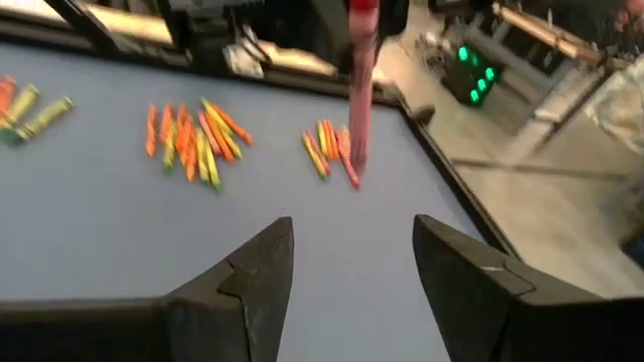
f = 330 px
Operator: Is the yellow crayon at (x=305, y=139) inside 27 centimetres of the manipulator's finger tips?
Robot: No
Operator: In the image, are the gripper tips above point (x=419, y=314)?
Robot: Yes
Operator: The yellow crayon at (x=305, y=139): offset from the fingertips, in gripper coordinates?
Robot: 3.3 centimetres to the left; 5.9 centimetres down; 37.4 centimetres forward
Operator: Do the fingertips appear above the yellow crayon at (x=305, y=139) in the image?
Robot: No
